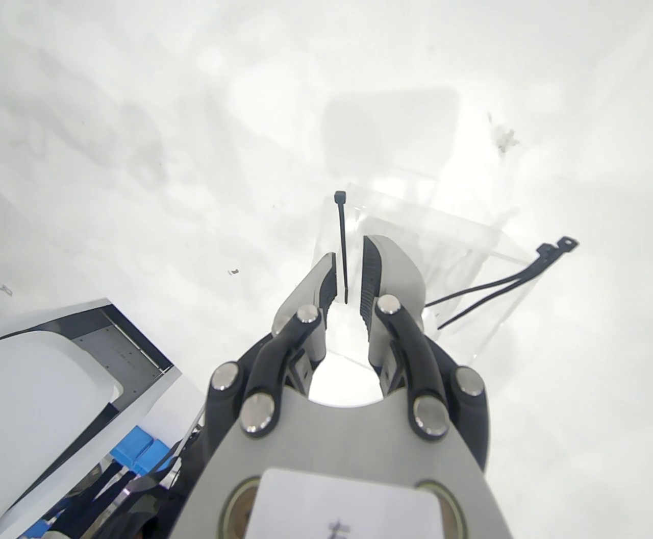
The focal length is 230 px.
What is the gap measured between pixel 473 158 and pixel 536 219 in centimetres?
4.5

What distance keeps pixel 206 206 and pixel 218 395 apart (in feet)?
0.510

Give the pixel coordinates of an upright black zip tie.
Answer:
(341, 240)

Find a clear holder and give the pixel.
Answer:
[480,240]

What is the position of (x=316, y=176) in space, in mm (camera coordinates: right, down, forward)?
(-19, -47, 141)

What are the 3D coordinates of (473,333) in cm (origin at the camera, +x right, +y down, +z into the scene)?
(8.4, 5.4, 15.0)

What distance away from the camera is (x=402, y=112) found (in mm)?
115

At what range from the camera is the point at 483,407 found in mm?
65

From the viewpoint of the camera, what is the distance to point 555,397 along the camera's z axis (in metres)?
0.150

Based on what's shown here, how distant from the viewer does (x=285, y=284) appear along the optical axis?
183 mm

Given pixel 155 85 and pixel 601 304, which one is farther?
pixel 155 85

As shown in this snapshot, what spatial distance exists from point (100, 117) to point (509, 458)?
41.8 cm

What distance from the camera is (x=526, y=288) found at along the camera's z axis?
130 mm

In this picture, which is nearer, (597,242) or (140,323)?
(597,242)

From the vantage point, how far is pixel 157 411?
2395 mm

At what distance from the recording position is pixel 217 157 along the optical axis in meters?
0.157

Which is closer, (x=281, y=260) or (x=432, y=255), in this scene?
(x=432, y=255)

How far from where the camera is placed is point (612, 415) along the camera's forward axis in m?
0.143
